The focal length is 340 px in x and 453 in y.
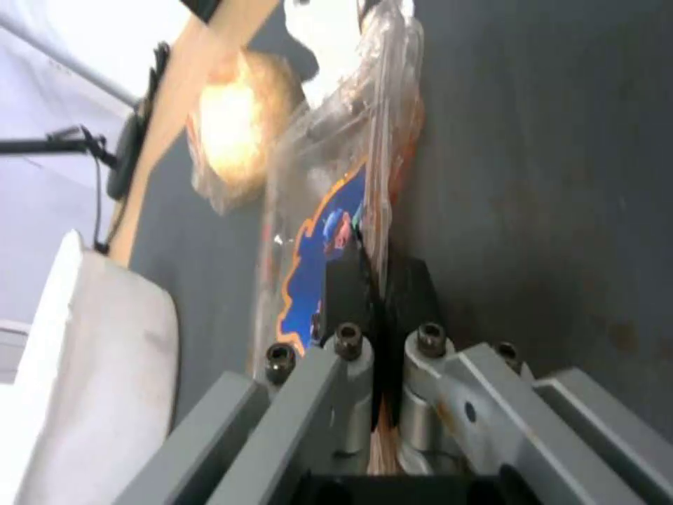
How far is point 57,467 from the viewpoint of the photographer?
8.57 inches

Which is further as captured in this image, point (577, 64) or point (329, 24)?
point (329, 24)

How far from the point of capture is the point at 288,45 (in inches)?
11.10

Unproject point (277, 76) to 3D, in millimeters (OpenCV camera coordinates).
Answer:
(-41, -90, 233)

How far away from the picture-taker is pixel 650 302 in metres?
0.091

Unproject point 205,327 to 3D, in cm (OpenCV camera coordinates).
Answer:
(-10.4, 4.4, 27.3)

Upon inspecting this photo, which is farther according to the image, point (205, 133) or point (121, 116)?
point (121, 116)

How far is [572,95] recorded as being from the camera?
0.117 metres

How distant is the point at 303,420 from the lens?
0.067 metres

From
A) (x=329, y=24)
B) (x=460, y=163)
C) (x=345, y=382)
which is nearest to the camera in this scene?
(x=345, y=382)

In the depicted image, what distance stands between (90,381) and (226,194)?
0.441 ft

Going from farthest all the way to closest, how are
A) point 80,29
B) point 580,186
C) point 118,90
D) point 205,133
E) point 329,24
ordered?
point 118,90, point 80,29, point 205,133, point 329,24, point 580,186

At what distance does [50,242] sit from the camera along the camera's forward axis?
834 mm

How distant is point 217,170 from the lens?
0.243 meters

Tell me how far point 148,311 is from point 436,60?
0.273 metres

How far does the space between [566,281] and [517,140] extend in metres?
0.044

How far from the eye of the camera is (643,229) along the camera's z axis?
0.314 ft

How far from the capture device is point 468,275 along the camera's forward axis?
0.129 metres

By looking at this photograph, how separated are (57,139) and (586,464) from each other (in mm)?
910

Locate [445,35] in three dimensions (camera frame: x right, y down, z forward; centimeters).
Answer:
(5.2, -7.9, 16.4)

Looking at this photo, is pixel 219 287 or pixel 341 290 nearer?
pixel 341 290

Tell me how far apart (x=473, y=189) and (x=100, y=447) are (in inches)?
10.56

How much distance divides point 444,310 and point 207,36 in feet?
1.743
